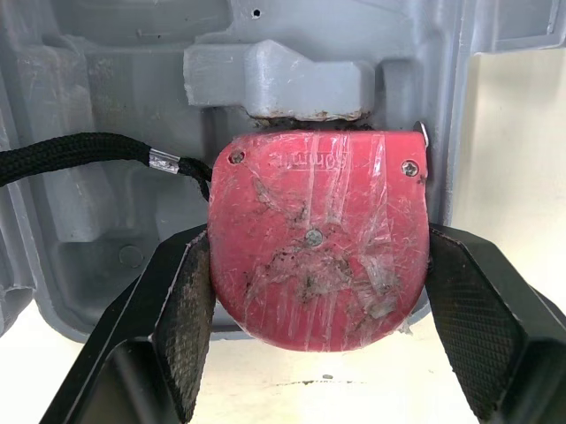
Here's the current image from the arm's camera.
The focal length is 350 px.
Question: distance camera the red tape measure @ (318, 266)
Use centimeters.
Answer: The red tape measure @ (318, 266) sits about 8.3 centimeters away.

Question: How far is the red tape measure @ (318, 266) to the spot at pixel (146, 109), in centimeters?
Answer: The distance is about 6.3 centimeters.

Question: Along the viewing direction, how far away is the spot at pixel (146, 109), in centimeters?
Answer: Depth: 9.5 centimeters.

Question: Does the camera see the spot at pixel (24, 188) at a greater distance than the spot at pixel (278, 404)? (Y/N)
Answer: N.

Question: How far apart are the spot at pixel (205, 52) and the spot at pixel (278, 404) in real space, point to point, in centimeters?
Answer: About 13.3 centimeters.

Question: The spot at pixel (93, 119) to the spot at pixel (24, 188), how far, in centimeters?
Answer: About 2.5 centimeters, straight-line.

